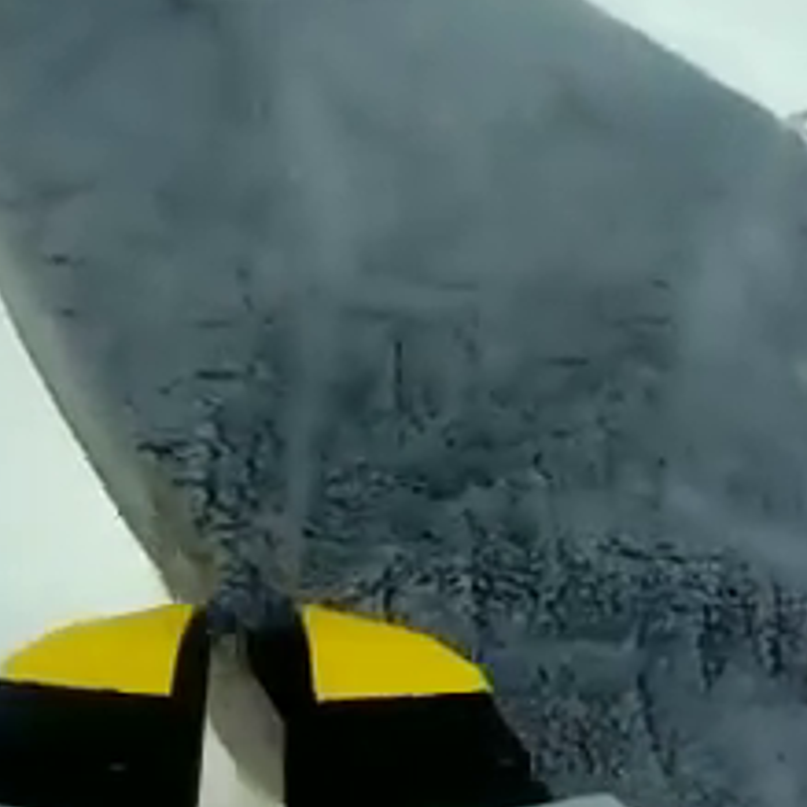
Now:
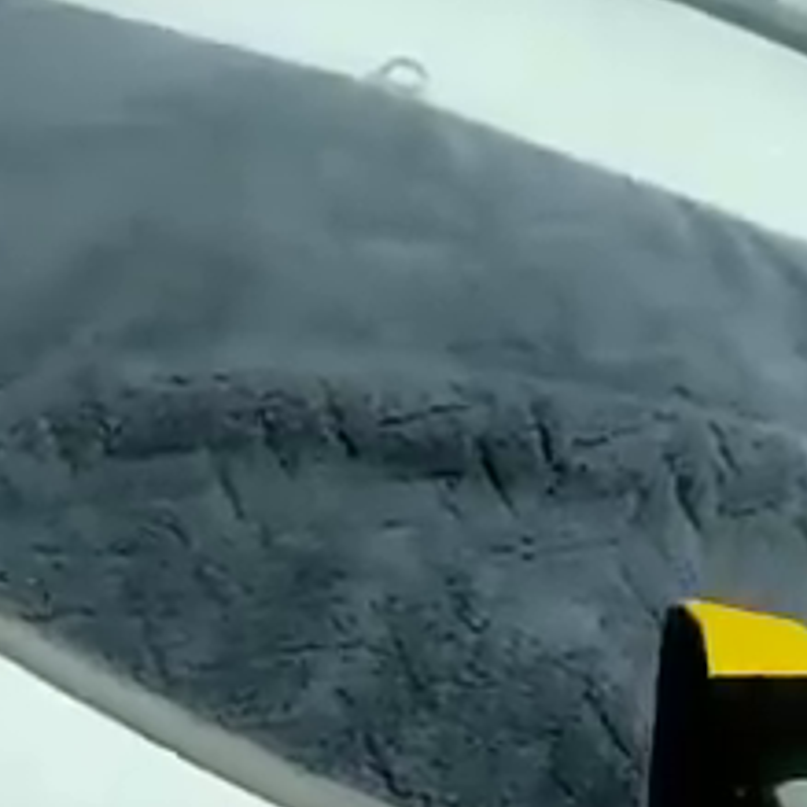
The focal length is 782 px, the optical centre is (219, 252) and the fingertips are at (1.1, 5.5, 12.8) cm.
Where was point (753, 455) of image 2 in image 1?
out of view
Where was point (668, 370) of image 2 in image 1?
out of view
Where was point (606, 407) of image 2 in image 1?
out of view
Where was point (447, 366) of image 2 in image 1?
out of view
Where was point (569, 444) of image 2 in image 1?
out of view
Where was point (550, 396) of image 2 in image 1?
out of view
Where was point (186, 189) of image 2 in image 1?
[623, 236]
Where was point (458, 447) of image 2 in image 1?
out of view
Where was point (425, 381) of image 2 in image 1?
out of view
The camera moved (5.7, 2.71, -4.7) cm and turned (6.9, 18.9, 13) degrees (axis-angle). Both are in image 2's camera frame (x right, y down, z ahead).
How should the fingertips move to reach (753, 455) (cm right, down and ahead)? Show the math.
Same point in image 1: out of view, so can't triangulate
Estimated depth ≈ 17.3 cm
Right of the camera ≈ 14.7 cm
Down from the camera ≈ 5.6 cm
Offset = (right, down, depth) - fingertips = (14.7, 5.6, 17.3) - (1.1, 5.5, 12.8) = (13.6, 0.1, 4.5) cm
Is that point where the fingertips would close? no
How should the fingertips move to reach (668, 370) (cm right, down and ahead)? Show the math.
Same point in image 1: out of view, so can't triangulate
Estimated depth ≈ 21.8 cm
Right of the camera ≈ 14.3 cm
Down from the camera ≈ 3.7 cm
Offset = (right, down, depth) - fingertips = (14.3, 3.7, 21.8) - (1.1, 5.5, 12.8) = (13.2, -1.8, 9.0) cm
Is that point where the fingertips would close? no
